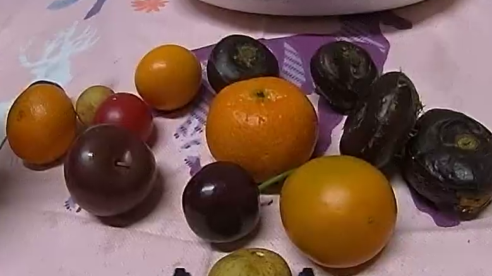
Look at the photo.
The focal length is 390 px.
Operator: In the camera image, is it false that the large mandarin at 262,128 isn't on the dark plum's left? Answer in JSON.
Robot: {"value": "no"}
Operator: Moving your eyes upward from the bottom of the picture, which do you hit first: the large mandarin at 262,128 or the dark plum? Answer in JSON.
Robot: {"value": "the dark plum"}
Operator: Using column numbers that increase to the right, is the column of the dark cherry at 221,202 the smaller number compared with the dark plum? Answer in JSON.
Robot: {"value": "no"}
